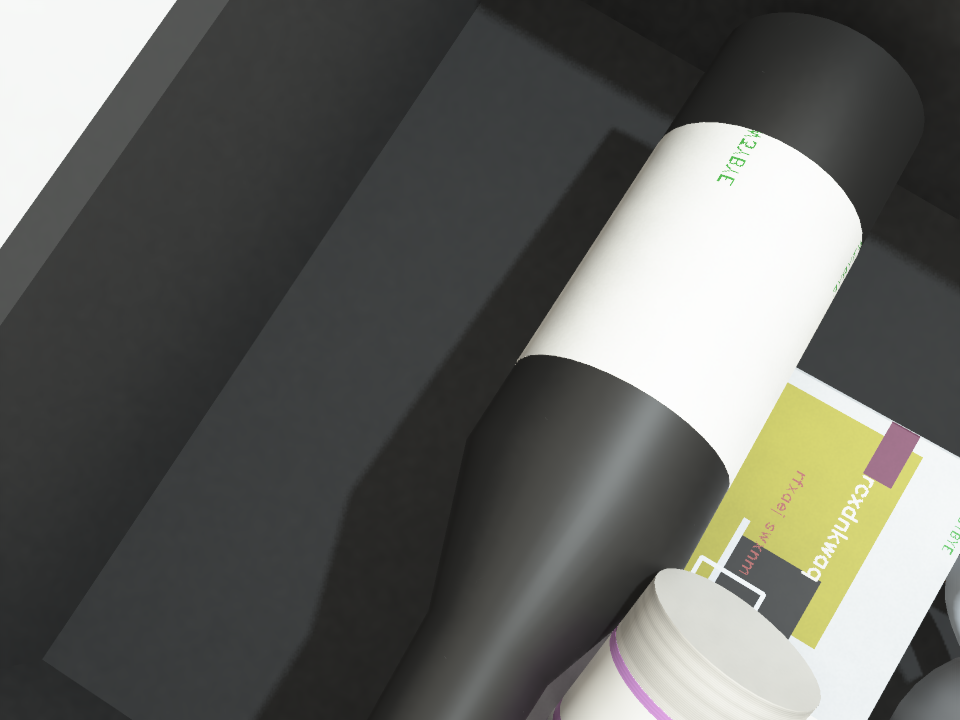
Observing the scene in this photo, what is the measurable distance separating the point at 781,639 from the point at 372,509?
15.7cm

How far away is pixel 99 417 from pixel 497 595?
118 mm

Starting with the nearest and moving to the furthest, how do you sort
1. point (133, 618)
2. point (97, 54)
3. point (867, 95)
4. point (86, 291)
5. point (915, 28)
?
point (86, 291)
point (867, 95)
point (915, 28)
point (133, 618)
point (97, 54)

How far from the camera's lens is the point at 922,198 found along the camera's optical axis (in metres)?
0.41

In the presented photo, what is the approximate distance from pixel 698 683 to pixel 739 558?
8.5cm

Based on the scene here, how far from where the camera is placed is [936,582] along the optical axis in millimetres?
318

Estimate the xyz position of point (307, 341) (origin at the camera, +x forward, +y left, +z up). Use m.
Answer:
(0.403, 0.057, 0.006)

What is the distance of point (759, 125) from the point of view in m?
0.30

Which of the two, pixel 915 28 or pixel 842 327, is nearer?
pixel 915 28

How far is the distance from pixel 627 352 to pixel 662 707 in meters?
0.08

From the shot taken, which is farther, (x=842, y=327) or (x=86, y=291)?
(x=842, y=327)

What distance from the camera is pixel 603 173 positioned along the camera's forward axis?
41.2 cm

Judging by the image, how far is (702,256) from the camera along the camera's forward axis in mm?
284

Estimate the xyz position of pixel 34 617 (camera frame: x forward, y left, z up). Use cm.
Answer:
(35.5, 13.0, -7.5)

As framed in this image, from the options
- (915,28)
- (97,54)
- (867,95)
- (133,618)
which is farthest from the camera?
(97,54)

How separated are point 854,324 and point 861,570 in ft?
0.36

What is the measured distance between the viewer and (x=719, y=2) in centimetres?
37.2

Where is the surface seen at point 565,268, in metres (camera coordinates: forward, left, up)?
(0.407, -0.029, 0.031)

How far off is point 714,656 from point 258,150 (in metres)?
0.17

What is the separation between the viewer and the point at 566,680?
324 mm

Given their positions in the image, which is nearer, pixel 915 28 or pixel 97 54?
pixel 915 28

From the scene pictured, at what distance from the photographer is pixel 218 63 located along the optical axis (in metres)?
0.26

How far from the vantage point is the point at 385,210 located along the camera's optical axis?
410 millimetres
